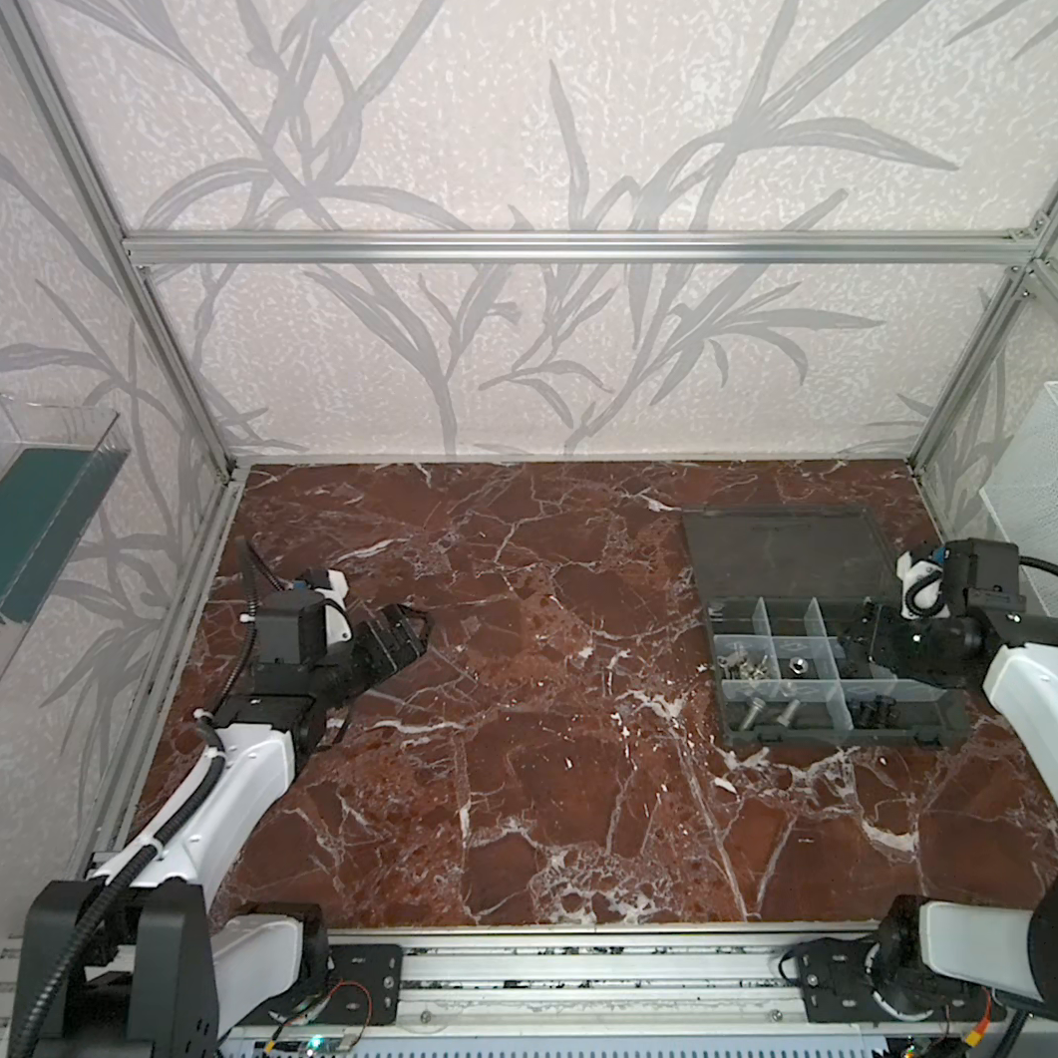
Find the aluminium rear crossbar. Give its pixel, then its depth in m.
(1025, 246), 0.957 m
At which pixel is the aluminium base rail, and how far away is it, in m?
(462, 978), 0.768 m
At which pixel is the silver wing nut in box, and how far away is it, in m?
(736, 664), 0.962 m
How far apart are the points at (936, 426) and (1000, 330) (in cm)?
19.7
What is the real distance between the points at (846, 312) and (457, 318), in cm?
56.7
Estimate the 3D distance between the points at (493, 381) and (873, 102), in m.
0.617
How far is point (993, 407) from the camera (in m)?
1.097
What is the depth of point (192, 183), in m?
0.918
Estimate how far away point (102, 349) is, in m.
0.961
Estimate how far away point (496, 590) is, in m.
1.076
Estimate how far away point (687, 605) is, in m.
1.053
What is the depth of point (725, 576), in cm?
108.7
